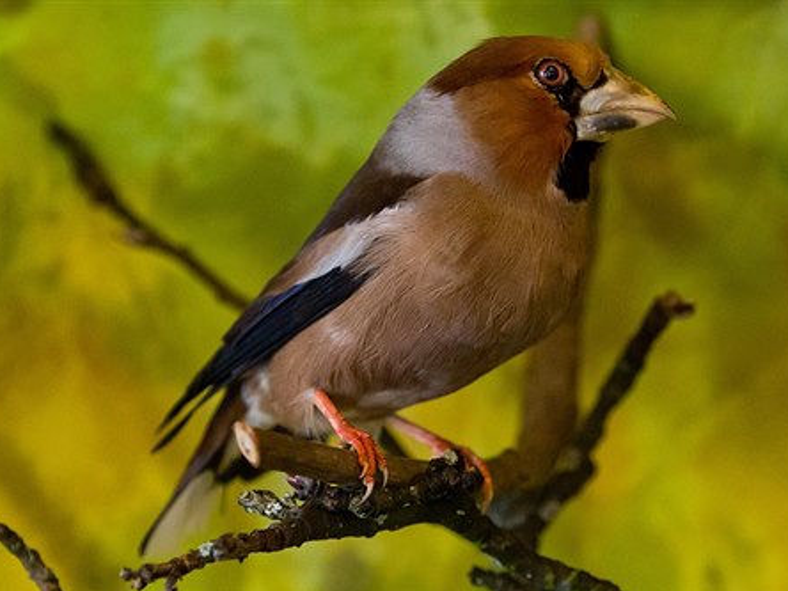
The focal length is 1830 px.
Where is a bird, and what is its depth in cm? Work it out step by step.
Pixel: (421, 265)
Opposite edges: (144, 552), (607, 57)
Span in pixels = √((607 - 144)² + (552 - 57)²) = 678 px
Actual span ≈ 15.5 cm
Distance = focal length · actual span / span in pixels = 1830 · 15.5 / 678 = 41.8 cm
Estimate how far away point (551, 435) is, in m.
0.481
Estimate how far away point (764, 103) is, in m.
0.498
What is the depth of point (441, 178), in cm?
41.5
